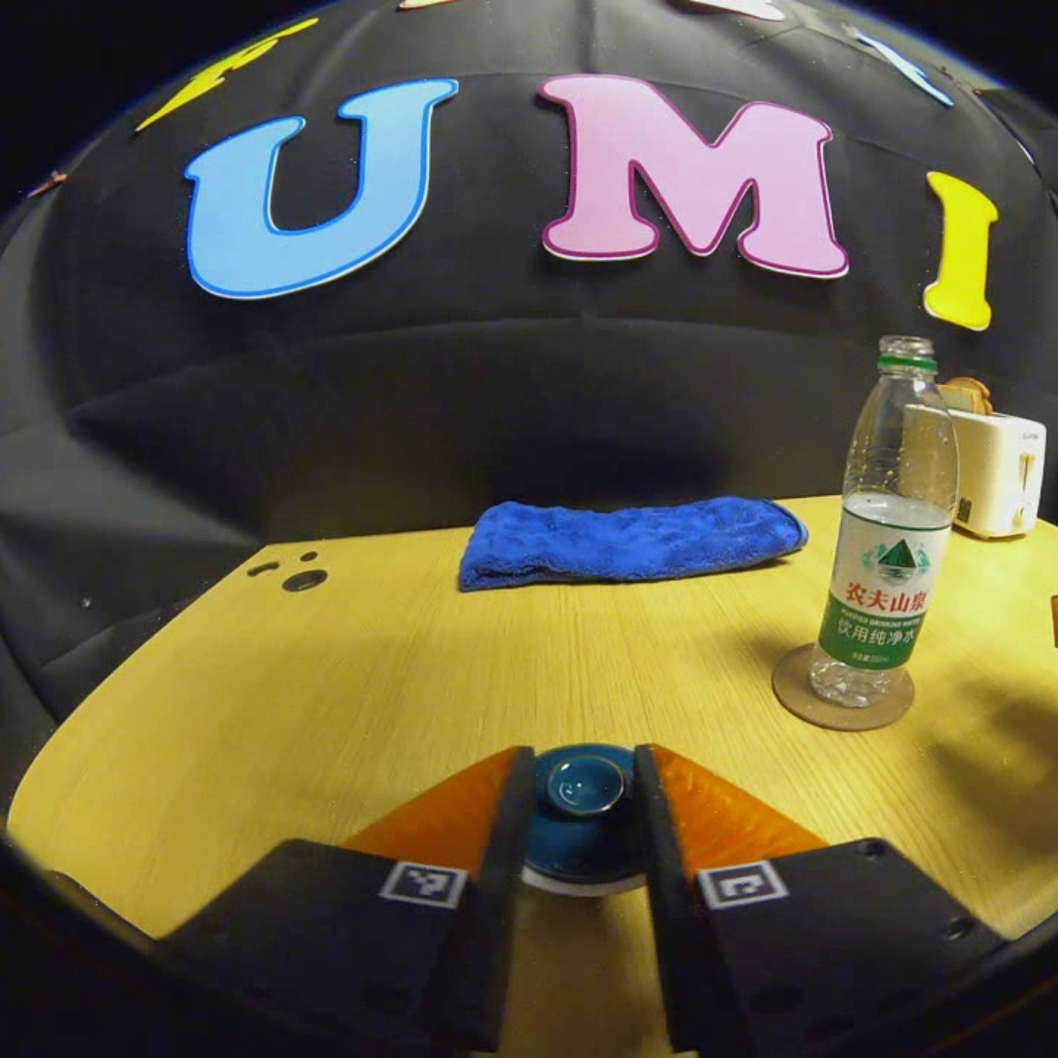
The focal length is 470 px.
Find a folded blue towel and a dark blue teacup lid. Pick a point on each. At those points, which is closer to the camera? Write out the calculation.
Folded blue towel: pixel (631, 541), depth ≈ 47.8 cm
Dark blue teacup lid: pixel (584, 794), depth ≈ 11.4 cm
Depths: 11.4 < 47.8
Closer to the camera: dark blue teacup lid
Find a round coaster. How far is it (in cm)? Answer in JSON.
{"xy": [844, 703], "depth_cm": 22.5}
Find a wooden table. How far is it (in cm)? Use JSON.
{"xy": [337, 676], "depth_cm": 29.8}
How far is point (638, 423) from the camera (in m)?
0.510
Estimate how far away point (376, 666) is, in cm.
31.2
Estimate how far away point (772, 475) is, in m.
0.557
